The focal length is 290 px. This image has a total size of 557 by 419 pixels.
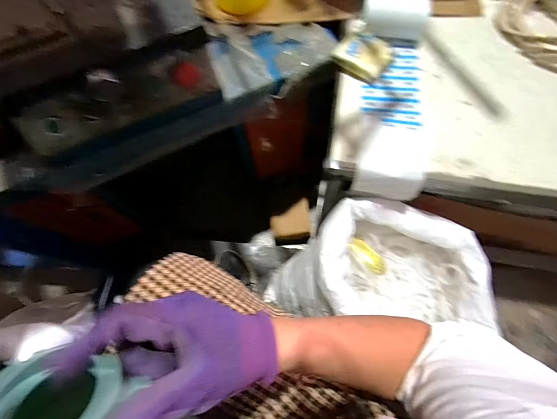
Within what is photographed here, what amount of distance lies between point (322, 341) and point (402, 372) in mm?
103

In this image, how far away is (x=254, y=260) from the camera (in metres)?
0.935

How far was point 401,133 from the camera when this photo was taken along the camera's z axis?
511 mm

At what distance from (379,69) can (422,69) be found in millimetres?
92

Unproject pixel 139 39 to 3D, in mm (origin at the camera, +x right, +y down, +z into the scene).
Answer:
(-209, -254, 436)

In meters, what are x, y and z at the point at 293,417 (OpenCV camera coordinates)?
(0.018, 0.252, 0.350)

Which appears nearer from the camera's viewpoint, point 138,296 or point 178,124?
point 138,296

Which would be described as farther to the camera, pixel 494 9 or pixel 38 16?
pixel 494 9

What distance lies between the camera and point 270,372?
0.228 meters

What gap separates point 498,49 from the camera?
1.847ft

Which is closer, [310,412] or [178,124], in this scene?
[310,412]

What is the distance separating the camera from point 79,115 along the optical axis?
1.597ft

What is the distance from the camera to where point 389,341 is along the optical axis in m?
0.303

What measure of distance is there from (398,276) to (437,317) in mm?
106

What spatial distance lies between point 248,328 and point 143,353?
0.078m

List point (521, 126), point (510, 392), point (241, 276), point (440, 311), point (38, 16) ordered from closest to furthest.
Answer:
point (510, 392) < point (38, 16) < point (521, 126) < point (440, 311) < point (241, 276)

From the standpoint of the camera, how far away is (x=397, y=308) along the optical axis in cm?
60.6

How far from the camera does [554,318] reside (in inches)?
31.87

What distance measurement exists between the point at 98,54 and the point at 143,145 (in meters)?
0.189

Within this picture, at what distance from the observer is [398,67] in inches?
22.64

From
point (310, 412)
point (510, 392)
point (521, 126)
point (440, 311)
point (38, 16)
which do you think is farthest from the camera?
point (440, 311)

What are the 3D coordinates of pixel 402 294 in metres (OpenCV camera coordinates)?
(0.264, 0.182, 0.622)

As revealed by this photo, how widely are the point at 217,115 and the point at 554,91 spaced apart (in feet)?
2.061
